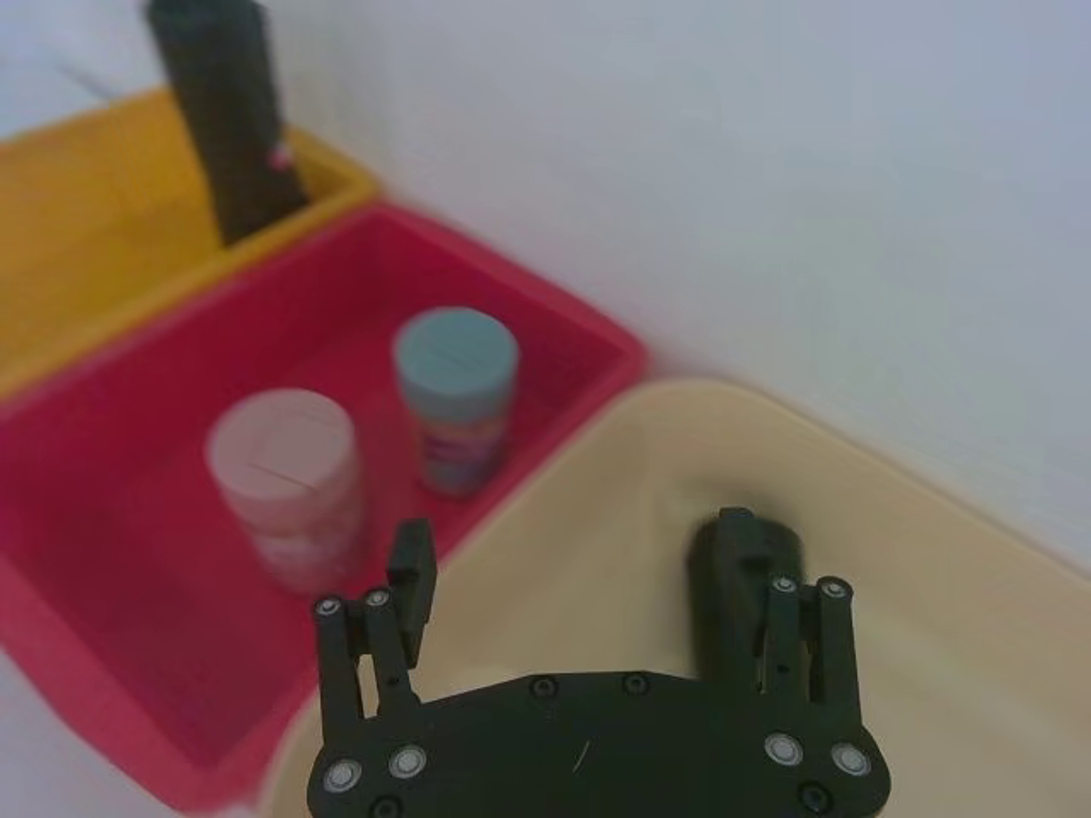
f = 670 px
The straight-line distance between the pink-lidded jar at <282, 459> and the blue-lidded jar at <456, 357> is 3.0 inches.
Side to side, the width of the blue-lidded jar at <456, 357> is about 1.7 inches.
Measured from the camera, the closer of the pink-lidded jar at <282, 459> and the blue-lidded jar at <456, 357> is the pink-lidded jar.
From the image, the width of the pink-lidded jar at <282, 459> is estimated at 1.9 inches.
